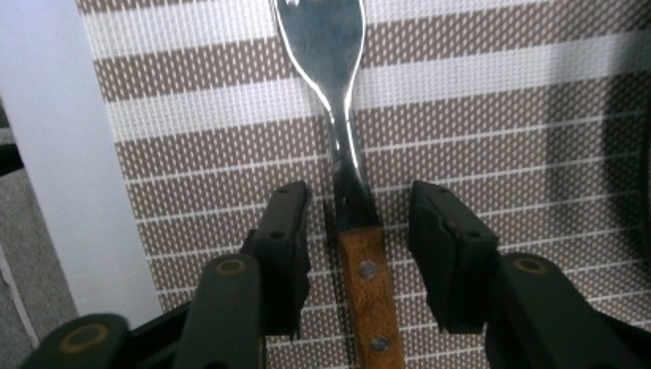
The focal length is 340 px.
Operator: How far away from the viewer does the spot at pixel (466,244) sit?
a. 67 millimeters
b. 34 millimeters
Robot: a
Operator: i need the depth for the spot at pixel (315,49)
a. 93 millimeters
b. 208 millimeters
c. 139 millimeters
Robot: a
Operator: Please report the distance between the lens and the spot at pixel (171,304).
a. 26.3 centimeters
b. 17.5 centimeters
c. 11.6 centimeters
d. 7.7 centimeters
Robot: c
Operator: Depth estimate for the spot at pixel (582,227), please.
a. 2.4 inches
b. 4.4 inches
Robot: b
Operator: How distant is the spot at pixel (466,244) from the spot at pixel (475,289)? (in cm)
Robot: 1.1 centimeters.
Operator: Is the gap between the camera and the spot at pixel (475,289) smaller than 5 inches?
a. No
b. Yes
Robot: b
